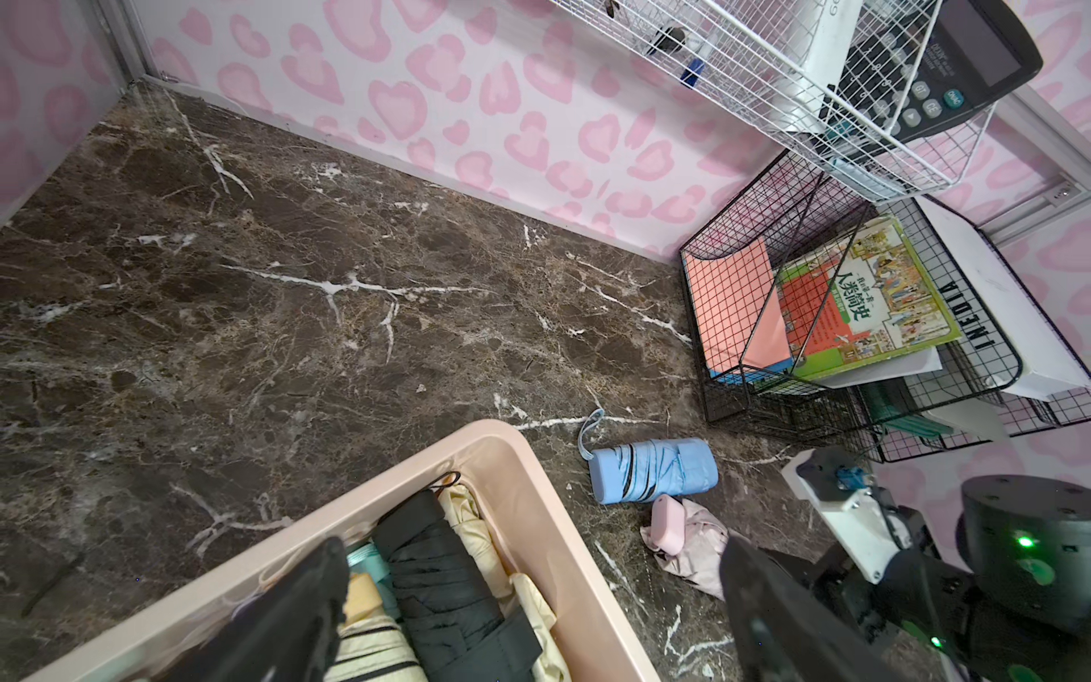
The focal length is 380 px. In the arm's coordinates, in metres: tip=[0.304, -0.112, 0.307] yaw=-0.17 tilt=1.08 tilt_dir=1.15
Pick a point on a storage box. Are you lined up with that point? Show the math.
Storage box: pixel (486, 450)
Spot straight below the gripper: (399, 578)
Gap right in the image ~ 0.039 m
Gap up in the image ~ 0.074 m
Image right, in the arm's axes = (cos(yaw), sin(yaw)) = (cos(-0.17), sin(-0.17)) = (0.986, -0.169)
Image up, in the arm's axes = (-sin(yaw), cos(yaw)) = (0.169, 0.986)
Move = gap right * image right + gap up * image up = 0.039 * (0.986, -0.169) + 0.074 * (0.169, 0.986) = (0.051, 0.066) m
Goal = tip + move = (0.304, -0.112) + (0.051, 0.066) = (0.355, -0.046) m
Length of the move = sqrt(0.051**2 + 0.066**2) = 0.083 m
Lined up (within 0.02 m)? 0.083 >= 0.02, so no
